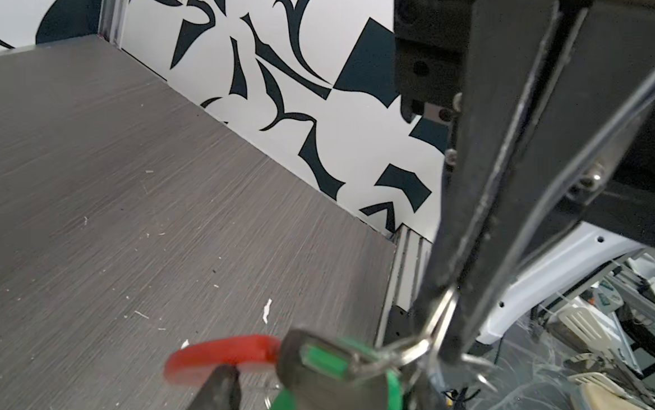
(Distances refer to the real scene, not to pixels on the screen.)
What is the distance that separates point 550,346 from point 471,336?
79.4 cm

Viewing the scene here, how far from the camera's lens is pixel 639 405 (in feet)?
2.210

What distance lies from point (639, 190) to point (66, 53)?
810 millimetres

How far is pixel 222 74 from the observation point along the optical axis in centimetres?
74.6

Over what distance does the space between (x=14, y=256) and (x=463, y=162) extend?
0.475m

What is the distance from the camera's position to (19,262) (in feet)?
1.271

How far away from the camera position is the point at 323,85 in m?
0.696

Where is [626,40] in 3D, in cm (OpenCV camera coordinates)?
(6.4, -3.3, 8.0)

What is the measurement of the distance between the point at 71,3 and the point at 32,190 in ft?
1.351

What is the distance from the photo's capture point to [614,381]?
2.347ft

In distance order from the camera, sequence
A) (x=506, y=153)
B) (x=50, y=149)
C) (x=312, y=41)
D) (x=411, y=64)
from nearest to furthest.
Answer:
(x=506, y=153)
(x=411, y=64)
(x=50, y=149)
(x=312, y=41)

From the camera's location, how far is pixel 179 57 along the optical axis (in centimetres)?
75.7

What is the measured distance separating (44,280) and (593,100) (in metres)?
0.477

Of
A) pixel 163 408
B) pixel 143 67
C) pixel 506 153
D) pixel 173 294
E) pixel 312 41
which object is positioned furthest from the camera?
pixel 143 67

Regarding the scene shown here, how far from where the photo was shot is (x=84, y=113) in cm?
56.7

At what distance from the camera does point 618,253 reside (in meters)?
0.382

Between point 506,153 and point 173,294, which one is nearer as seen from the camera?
point 506,153

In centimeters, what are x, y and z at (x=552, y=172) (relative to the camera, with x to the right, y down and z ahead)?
(4.5, -0.6, 7.7)

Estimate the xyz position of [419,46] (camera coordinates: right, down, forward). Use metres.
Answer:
(0.031, -0.051, 0.126)

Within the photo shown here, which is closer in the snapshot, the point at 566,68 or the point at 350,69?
the point at 566,68

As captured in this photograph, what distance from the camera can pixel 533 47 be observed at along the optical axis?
85 millimetres

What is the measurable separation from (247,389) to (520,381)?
1.475 feet

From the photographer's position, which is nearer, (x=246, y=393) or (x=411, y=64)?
(x=411, y=64)
